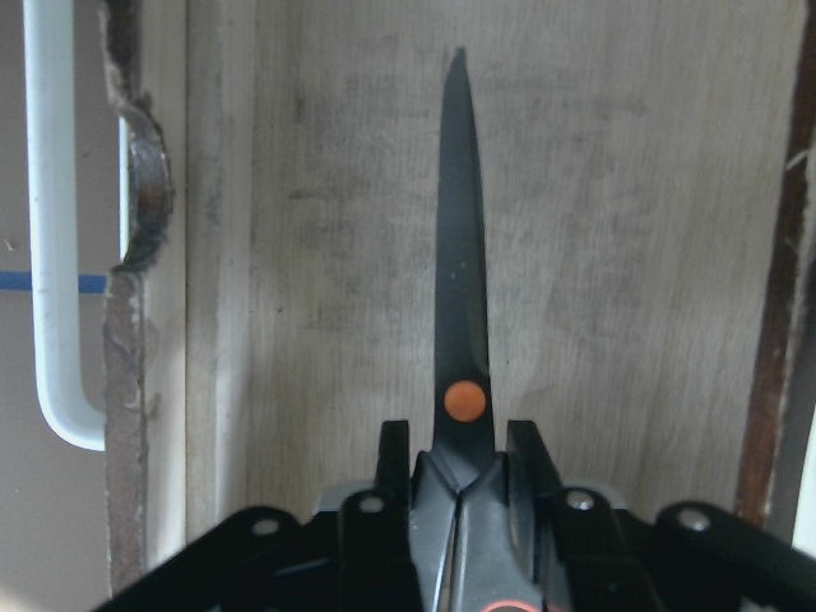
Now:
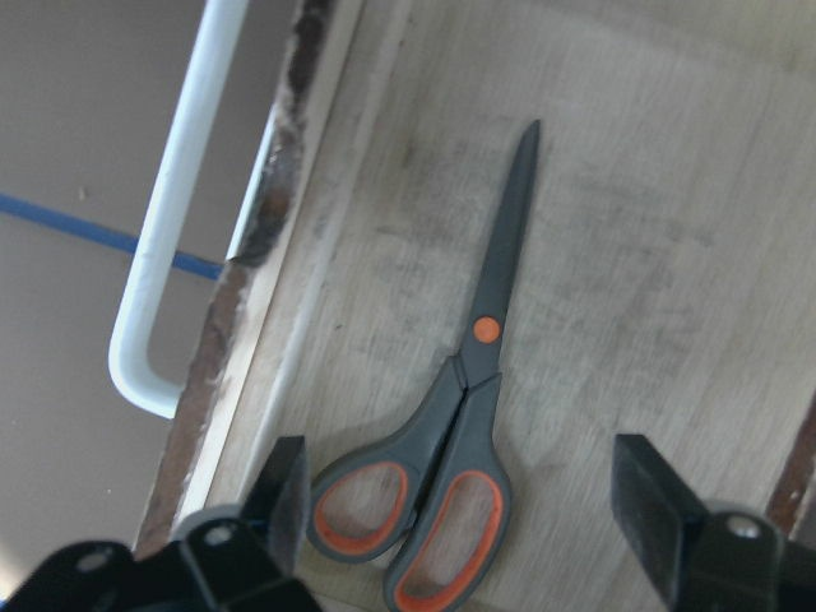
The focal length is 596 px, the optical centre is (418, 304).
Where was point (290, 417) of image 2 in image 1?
[259, 416]
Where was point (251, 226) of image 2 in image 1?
[133, 227]
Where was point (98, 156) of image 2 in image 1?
[7, 204]
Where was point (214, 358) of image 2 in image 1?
[127, 380]
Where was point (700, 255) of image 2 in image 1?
[636, 127]
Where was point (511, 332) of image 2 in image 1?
hidden
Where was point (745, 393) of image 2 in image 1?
[722, 259]
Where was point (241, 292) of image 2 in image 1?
[132, 302]
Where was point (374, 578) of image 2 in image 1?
hidden
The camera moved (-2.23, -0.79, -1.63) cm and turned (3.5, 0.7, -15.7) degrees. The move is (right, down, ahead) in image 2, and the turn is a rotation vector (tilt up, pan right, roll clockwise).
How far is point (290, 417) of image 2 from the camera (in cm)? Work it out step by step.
In image 1: (259, 416)
Lens distortion: small
With the camera's turn undone = (259, 416) rotated by (-3.5, -0.7, 15.7) degrees = (220, 405)
Shift in x = 220 − 290 = -70 px
Pixels from centre = 220 − 418 = -198 px
Depth = (focal length × move right − pixels from centre × move ahead) / shift = (596 × (-2.23) − (-198) × (-1.63)) / (-70) = (-1329.08 − 322.74) / (-70) = -1651.82 / (-70) = 23.6 cm
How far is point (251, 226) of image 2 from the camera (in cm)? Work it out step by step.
In image 1: (133, 227)
Lens distortion: small
With the camera's turn undone = (133, 227) rotated by (-3.5, -0.7, 15.7) degrees = (153, 188)
Shift in x = 153 − 251 = -98 px
Pixels from centre = 153 − 418 = -265 px
Depth = (focal length × move right − pixels from centre × move ahead) / shift = (596 × (-2.23) − (-265) × (-1.63)) / (-98) = (-1329.08 − 431.95) / (-98) = -1761.03 / (-98) = 18.0 cm
